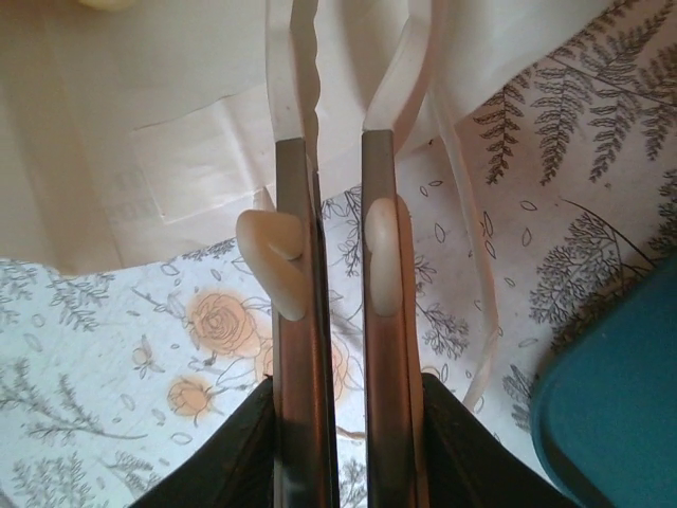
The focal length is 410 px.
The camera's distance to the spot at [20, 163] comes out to 0.175m.
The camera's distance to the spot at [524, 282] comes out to 0.162m.
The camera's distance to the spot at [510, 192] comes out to 0.160m.
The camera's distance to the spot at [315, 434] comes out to 0.074m.
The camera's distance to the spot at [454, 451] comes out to 0.061m.
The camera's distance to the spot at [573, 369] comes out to 0.157m.
